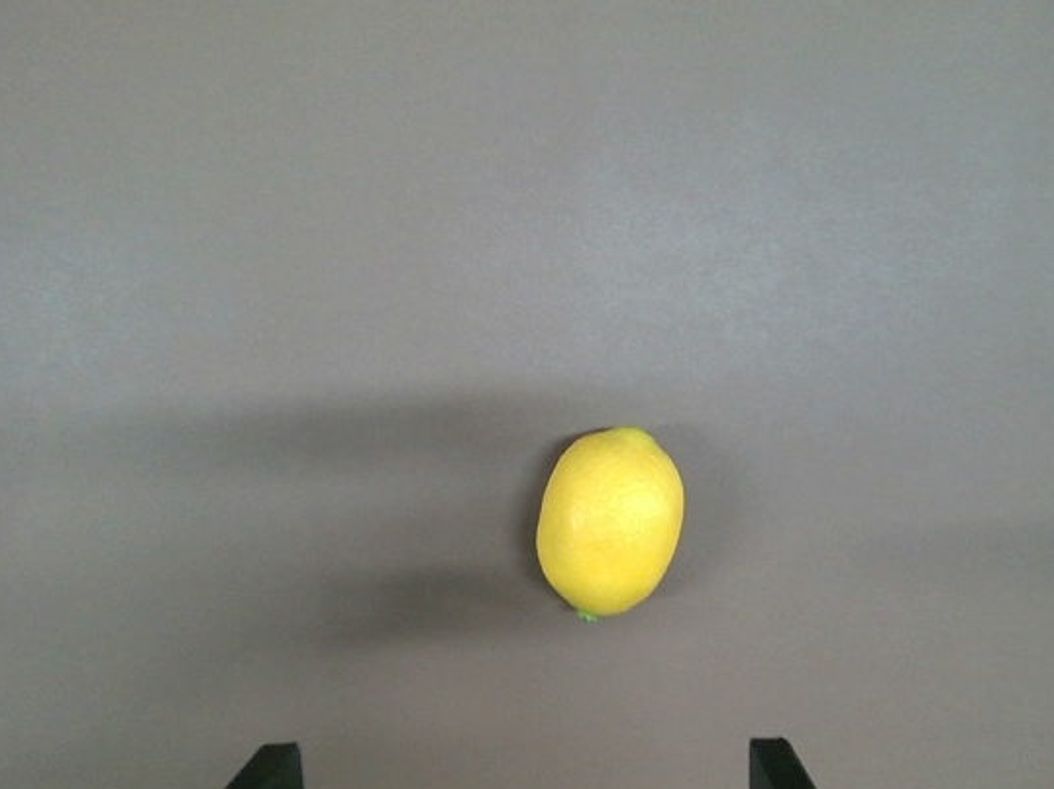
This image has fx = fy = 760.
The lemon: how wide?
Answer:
About 61mm
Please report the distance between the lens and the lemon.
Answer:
About 315mm
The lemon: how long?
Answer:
About 87mm
